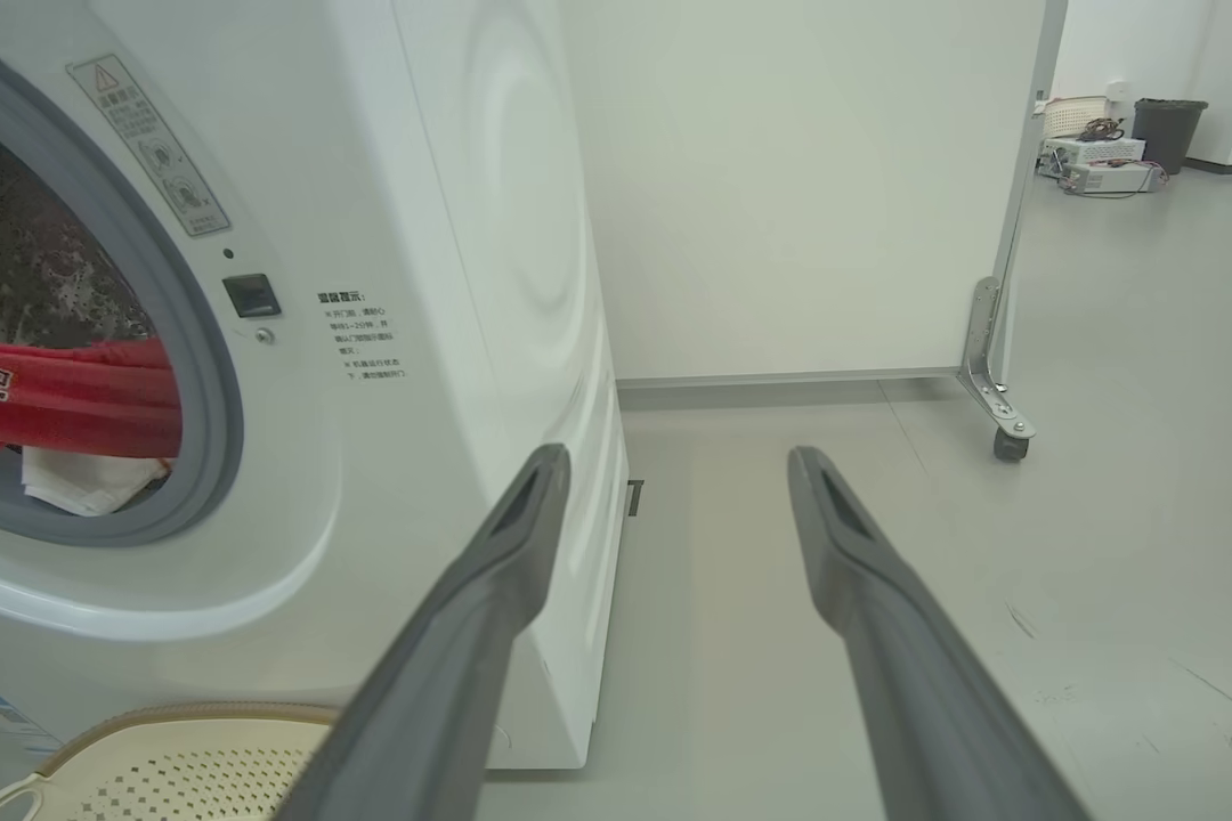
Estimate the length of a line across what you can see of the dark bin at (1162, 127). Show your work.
True size: about 22.8 cm
Opposite edges: (1135, 116), (1191, 139)
Size in pixels = sqrt((1191 - 1135)^2 + (139 - 116)^2) = 61 px
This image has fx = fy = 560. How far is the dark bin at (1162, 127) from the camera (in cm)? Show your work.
Distance from the camera = focal length * true size / size in pixels = 560 * 22.8 / 61 = 209.3 cm
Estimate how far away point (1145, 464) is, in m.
0.797
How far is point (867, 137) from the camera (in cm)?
74.5
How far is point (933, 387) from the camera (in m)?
1.023
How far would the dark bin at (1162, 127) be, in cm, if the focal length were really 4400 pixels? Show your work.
Distance from the camera = focal length * true size / size in pixels = 4400 * 22.8 / 61 = 1644.6 cm
